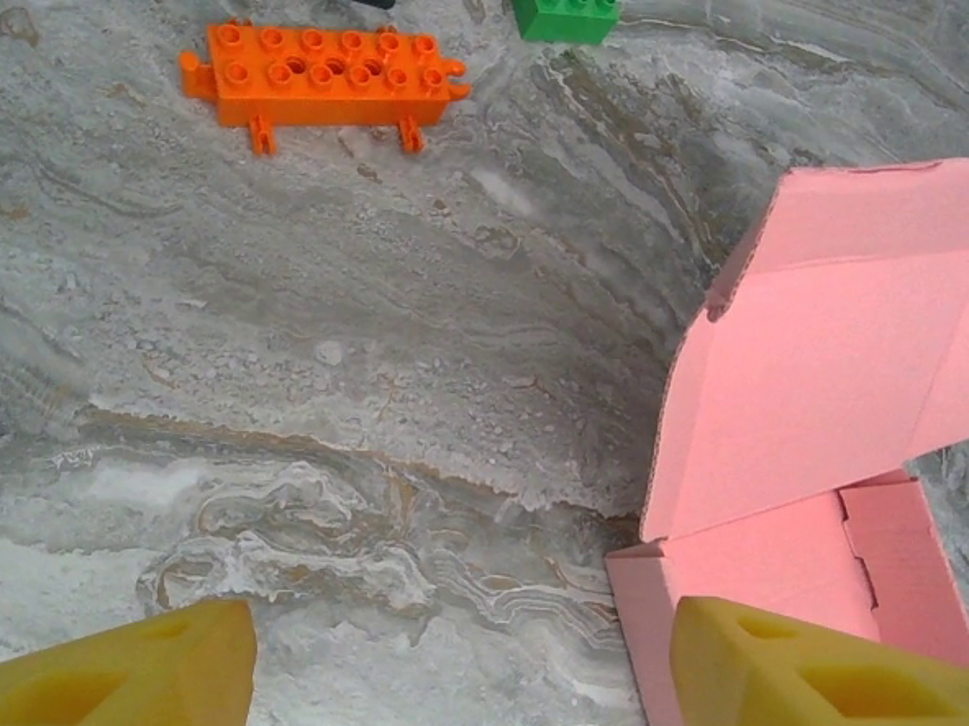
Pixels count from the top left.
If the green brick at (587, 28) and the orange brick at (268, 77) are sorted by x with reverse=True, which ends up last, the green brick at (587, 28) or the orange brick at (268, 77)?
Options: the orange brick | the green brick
the orange brick
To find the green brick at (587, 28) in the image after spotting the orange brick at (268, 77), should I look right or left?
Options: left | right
right
